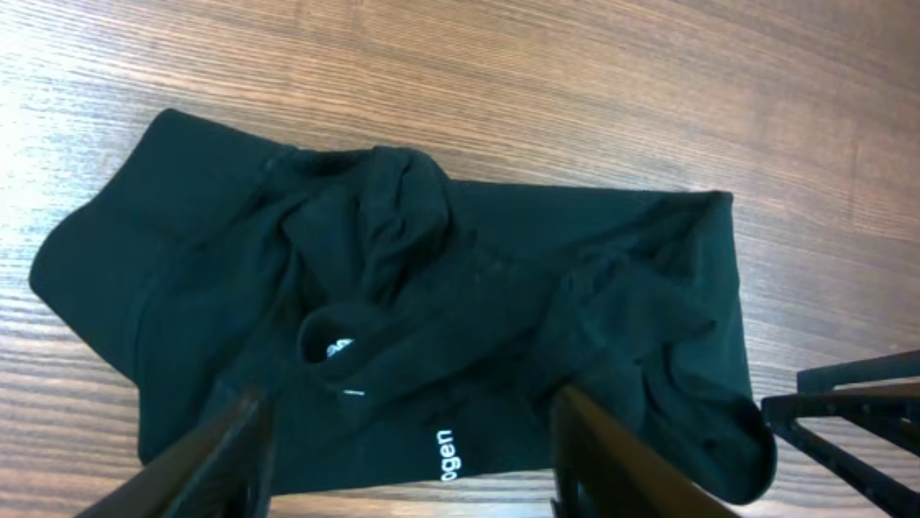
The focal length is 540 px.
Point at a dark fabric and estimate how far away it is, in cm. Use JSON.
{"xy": [257, 249], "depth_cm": 26.7}
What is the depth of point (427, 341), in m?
0.27
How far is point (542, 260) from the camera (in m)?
0.33
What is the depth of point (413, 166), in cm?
29.6
